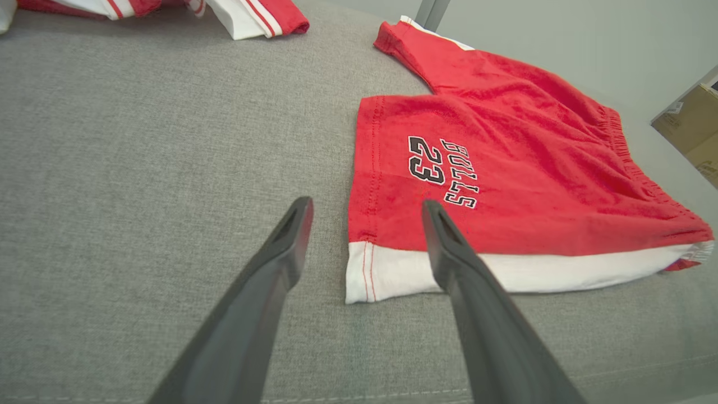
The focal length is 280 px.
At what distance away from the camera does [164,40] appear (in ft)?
0.63

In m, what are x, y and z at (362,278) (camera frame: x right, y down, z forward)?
(0.001, 0.033, 0.139)

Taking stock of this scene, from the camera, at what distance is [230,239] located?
130mm

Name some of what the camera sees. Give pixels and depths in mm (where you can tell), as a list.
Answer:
- shorts (505, 169): 210 mm
- cardboard box (693, 129)

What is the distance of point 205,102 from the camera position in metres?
0.17

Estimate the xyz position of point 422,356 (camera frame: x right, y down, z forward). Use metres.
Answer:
(0.031, 0.072, 0.137)

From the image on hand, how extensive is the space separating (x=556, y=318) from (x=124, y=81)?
30.8 centimetres

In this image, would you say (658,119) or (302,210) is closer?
(302,210)

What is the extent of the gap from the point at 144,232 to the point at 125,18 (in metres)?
0.19

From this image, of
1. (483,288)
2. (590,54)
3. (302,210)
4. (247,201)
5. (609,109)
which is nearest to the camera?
(483,288)

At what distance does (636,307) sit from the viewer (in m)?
0.19

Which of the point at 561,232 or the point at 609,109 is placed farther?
the point at 609,109

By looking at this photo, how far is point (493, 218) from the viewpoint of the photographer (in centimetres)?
18.2

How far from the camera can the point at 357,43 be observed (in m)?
0.28

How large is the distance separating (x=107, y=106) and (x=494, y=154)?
0.862ft

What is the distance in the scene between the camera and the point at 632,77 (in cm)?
81.6

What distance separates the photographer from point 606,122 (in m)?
0.27

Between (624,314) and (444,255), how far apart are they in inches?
7.77
